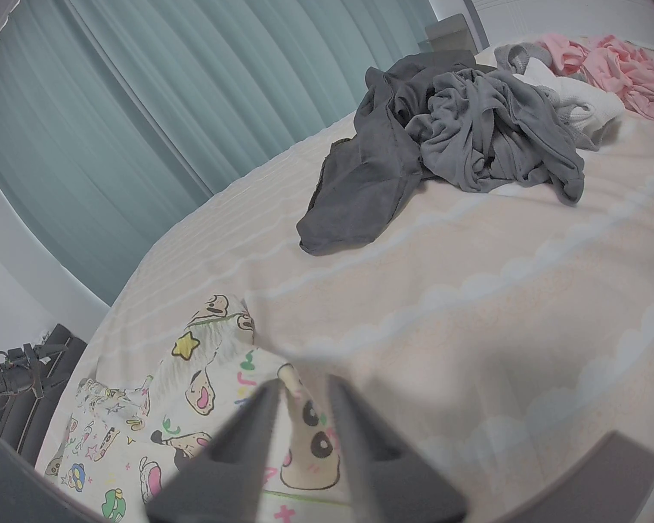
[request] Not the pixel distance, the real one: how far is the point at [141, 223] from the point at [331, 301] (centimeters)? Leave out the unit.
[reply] 165.9
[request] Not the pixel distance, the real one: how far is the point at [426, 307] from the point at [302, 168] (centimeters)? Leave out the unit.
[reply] 47.4
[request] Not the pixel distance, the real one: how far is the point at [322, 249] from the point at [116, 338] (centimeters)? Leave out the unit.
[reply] 51.5
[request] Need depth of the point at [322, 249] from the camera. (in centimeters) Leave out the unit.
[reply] 22.2
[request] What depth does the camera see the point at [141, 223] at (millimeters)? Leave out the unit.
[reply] 1205
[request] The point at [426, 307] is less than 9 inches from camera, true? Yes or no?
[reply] yes
